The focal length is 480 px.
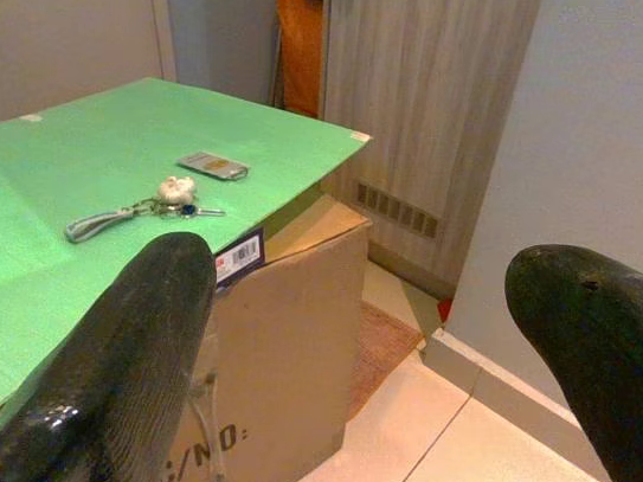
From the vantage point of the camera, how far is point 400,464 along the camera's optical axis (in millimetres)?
853

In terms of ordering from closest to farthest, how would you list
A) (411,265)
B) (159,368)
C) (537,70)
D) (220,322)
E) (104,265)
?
(159,368)
(104,265)
(220,322)
(537,70)
(411,265)

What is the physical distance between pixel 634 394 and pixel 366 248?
0.542m

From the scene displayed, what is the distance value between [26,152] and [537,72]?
692 mm

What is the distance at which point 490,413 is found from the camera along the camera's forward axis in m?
0.934

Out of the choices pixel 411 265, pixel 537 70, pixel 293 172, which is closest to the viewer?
pixel 293 172

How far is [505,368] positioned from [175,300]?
3.114ft

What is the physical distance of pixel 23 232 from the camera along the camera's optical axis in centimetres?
43.5

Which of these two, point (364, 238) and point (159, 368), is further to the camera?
point (364, 238)

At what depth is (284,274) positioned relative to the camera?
1.724 ft

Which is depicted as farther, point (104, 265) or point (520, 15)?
point (520, 15)

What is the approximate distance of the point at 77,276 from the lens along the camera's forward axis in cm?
39.0

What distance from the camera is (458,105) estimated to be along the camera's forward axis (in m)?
0.933

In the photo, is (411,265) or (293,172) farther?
(411,265)

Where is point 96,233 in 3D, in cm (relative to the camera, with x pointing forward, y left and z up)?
(44.2, 20.8, 0.7)

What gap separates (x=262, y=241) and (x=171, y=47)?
85.9cm

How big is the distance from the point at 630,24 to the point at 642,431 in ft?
2.226

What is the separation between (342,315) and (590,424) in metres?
0.574

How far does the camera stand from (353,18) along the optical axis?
1.010m

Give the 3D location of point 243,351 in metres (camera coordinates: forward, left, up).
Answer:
(0.539, 0.089, -0.123)

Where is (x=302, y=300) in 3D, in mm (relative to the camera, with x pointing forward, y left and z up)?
(571, 24, -70)

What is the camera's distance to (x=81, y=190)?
1.671ft

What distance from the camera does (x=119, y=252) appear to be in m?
0.419
